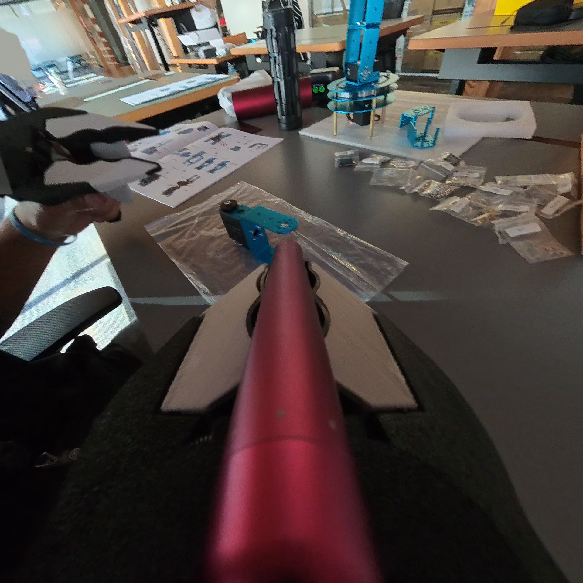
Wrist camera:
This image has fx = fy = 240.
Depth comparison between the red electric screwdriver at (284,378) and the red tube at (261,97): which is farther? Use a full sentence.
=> Comparing how far the red electric screwdriver at (284,378) and the red tube at (261,97) are from the camera, the farther is the red tube.
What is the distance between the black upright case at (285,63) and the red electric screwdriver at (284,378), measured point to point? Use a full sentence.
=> The distance from the black upright case at (285,63) to the red electric screwdriver at (284,378) is 24.2 inches.
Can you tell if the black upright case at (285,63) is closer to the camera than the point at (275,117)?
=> yes
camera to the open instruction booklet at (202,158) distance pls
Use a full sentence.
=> The open instruction booklet at (202,158) is at a depth of 20.2 inches.
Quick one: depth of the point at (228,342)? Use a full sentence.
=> Relative to the camera, the point at (228,342) sits at a depth of 3.3 inches.
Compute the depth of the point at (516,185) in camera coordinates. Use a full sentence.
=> The range from the camera to the point at (516,185) is 11.6 inches.
